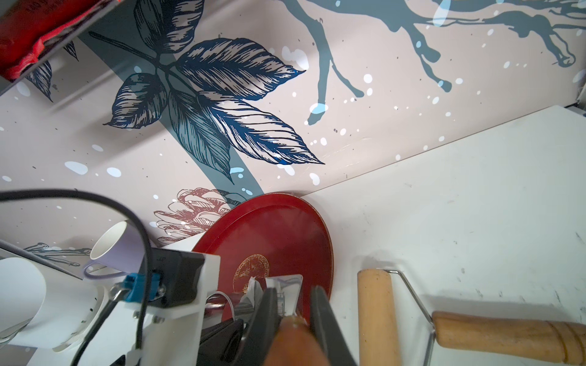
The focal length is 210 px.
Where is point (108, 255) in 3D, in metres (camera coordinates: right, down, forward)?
(-0.366, 0.138, 0.404)

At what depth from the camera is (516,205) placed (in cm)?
26.2

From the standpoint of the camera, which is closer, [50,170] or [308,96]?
[308,96]

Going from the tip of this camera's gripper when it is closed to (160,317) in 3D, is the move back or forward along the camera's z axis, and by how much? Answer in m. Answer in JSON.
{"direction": "forward", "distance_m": 0.029}

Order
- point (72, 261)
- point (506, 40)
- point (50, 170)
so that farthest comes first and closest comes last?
point (72, 261), point (50, 170), point (506, 40)

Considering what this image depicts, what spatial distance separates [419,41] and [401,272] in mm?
304

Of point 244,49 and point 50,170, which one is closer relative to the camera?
point 244,49

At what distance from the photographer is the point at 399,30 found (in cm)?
29.0

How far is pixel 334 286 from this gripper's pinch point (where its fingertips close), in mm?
219

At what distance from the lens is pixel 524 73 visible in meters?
0.326

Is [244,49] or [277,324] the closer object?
[277,324]

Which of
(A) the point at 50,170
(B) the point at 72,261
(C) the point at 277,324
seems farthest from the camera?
(B) the point at 72,261

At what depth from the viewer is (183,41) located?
281 millimetres

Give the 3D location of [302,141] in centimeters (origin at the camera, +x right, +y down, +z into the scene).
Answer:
(1.7, -6.9, 38.3)

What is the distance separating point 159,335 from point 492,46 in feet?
1.645

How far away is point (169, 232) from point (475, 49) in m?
0.677

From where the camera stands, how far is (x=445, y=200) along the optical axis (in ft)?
0.995

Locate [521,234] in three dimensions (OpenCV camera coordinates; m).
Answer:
(0.267, 0.059, 0.241)

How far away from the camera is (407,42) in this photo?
29.9 centimetres

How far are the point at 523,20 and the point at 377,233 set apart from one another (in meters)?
0.347

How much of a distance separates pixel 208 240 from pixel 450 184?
45.5 centimetres

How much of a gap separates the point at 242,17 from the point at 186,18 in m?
0.073

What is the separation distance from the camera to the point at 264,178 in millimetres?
426

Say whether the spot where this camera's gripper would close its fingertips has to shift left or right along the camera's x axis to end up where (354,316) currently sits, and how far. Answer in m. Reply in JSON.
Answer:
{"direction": "right", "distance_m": 0.074}

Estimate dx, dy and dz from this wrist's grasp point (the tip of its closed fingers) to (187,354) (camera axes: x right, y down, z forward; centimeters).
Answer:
(-7.0, 5.4, 3.8)

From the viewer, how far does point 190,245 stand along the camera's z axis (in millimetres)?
472

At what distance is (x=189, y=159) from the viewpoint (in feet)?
1.289
